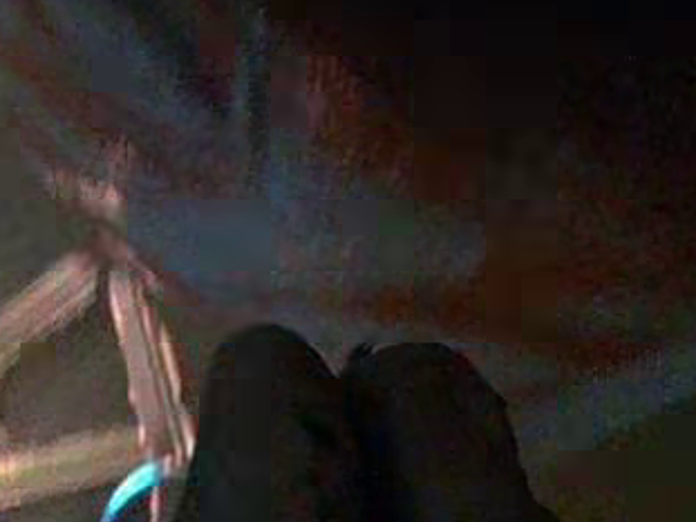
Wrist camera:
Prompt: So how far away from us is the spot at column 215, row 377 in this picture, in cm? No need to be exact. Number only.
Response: 8

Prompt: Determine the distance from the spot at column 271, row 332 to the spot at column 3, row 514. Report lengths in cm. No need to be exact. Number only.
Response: 7

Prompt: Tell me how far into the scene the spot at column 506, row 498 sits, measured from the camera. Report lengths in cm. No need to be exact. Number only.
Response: 7

